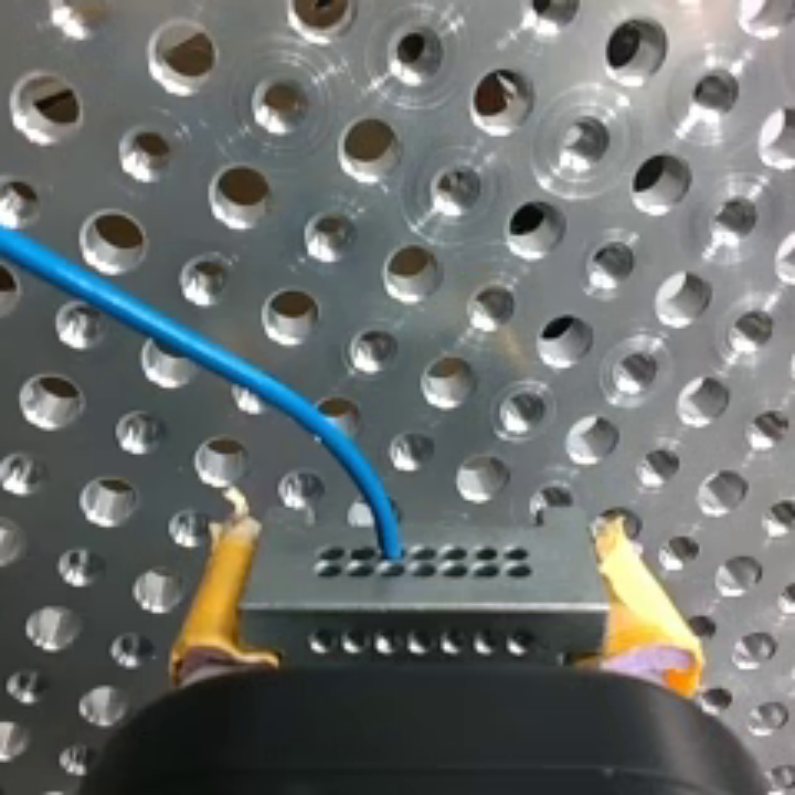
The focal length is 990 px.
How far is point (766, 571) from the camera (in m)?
0.192
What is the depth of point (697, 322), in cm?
16.5
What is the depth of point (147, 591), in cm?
17.8
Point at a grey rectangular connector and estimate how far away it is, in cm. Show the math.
Position in the image: (491, 594)
Opposite edges: (246, 590), (600, 585)
Span in pixels = √((600 − 246)² + (590 − 585)²) = 354 px
Real span ≈ 4.0 cm
Distance from the camera = focal length × real span ÷ span in pixels = 990 × 4.0 ÷ 354 = 11.2 cm
